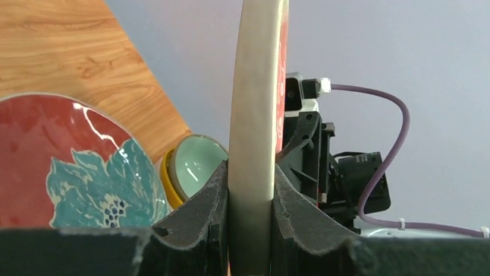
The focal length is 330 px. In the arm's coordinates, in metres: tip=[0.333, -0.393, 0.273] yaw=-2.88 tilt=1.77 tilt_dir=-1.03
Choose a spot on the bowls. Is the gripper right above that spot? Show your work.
Bowls: at (195, 164)
Going straight down, the gripper lands: below the picture
Offset right in the picture ~ 0.100 m
Offset up in the picture ~ 0.234 m
Picture right, in the arm's axes = (cos(yaw), sin(yaw)) = (cos(-2.88), sin(-2.88)) = (-0.966, -0.259)
Picture up, in the arm's axes = (-sin(yaw), cos(yaw)) = (0.259, -0.966)
Move = offset right * picture right + offset up * picture up = 0.100 * (-0.966, -0.259) + 0.234 * (0.259, -0.966) = (-0.036, -0.252) m
Target = tip + move = (0.333, -0.393) + (-0.036, -0.252) = (0.297, -0.645) m
Distance to move = sqrt((-0.036)**2 + (-0.252)**2) = 0.255 m
Lined up (within 0.02 m)? 0.255 >= 0.02, so no
